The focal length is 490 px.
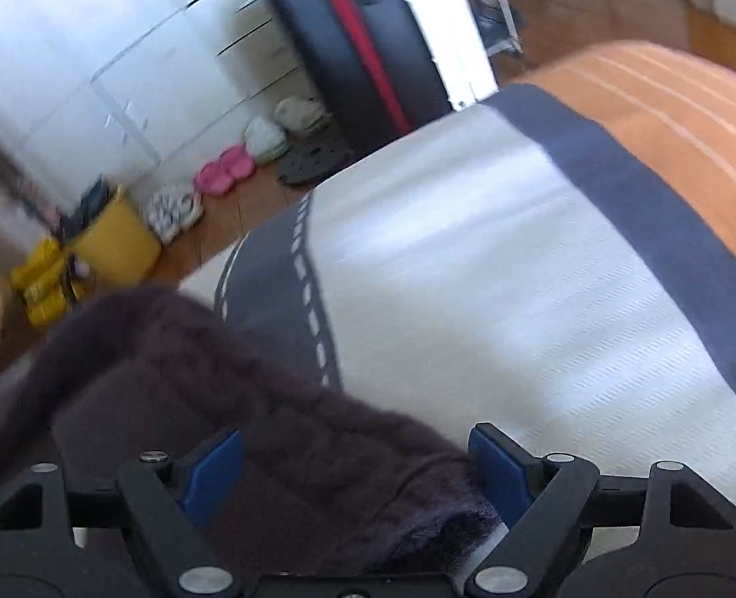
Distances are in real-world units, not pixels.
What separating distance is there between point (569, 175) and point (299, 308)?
0.14m

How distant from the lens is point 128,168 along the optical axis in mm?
1429

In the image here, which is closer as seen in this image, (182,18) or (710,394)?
(710,394)

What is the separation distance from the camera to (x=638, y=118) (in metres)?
0.22

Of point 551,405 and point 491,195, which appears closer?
point 551,405

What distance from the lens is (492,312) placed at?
7.44 inches

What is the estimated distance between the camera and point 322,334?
220mm

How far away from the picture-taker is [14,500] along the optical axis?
0.07 meters

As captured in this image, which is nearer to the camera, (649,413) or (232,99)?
(649,413)

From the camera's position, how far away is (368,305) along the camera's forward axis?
22.0 centimetres

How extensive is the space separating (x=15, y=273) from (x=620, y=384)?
1.76m

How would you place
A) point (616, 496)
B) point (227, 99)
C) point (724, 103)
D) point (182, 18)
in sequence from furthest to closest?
point (227, 99) > point (182, 18) > point (724, 103) > point (616, 496)

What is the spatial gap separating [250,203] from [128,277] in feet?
1.27

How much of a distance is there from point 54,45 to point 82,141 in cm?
32.7

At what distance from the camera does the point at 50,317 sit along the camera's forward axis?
4.596 feet

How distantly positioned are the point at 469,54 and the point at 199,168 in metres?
0.94

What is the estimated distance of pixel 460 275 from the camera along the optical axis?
0.21 m

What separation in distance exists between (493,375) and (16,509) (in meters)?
0.15

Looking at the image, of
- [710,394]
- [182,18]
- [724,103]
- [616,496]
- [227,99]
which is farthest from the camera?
[227,99]

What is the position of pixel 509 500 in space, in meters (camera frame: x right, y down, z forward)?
(0.031, 0.043, 0.099)

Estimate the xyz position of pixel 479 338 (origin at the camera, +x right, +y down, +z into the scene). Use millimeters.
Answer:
(42, 15, 184)

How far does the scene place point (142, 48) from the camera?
1.26m

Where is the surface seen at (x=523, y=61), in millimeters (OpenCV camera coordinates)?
(429, -656, 1230)
